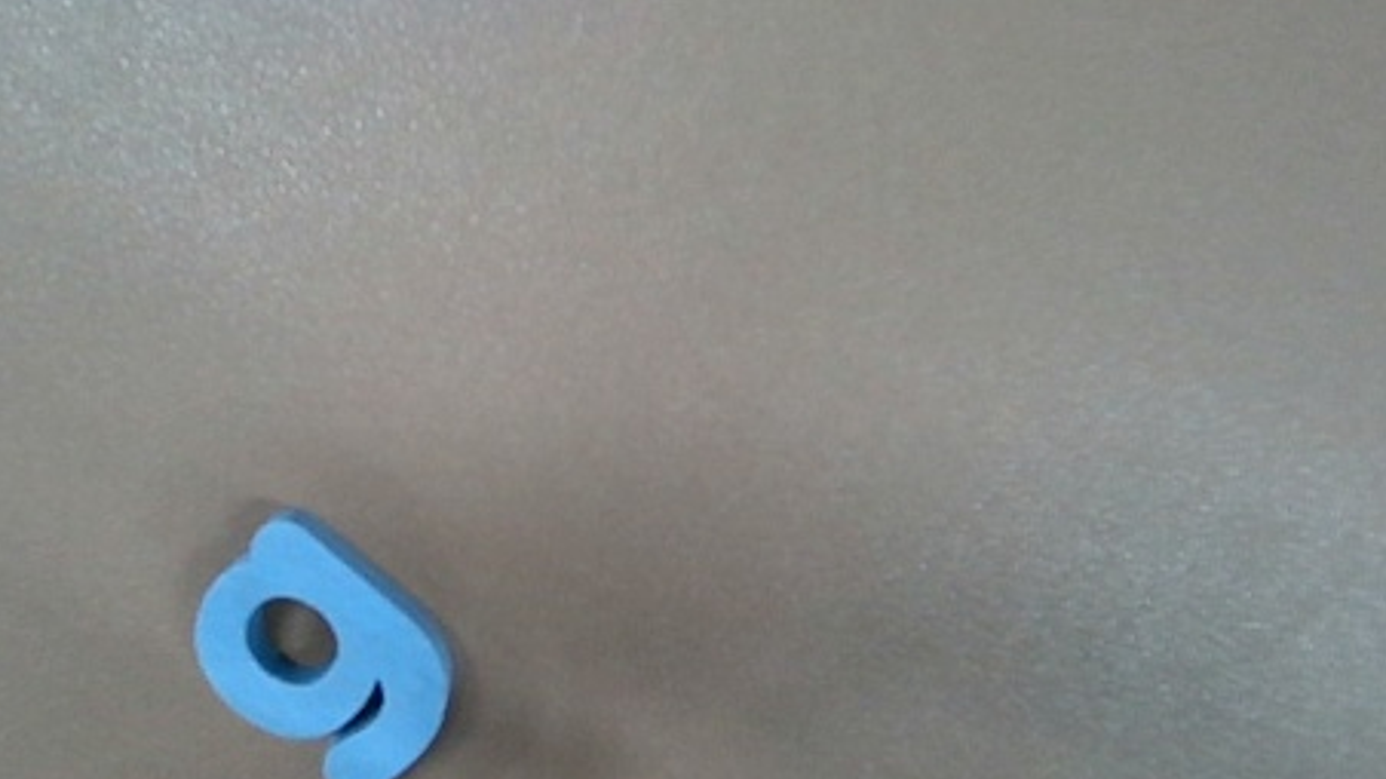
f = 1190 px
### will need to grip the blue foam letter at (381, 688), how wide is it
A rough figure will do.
About 0.03 m

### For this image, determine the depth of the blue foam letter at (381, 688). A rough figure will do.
About 0.15 m

